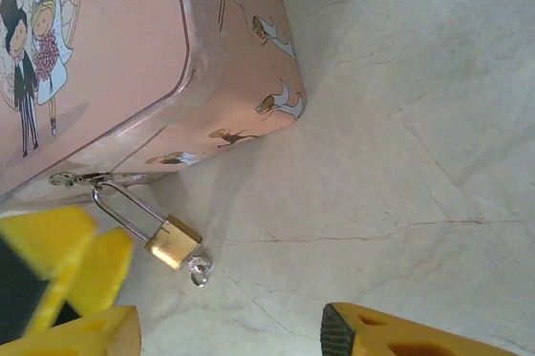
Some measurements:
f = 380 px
In photo terms, if a rope tied to the pink tin at (105, 68) is pulled leftwards, does the pink tin at (105, 68) move toward the centre or away from the centre?
away from the centre

Would turning the camera to the left make the brass padlock drift toward the edge of the frame?
no

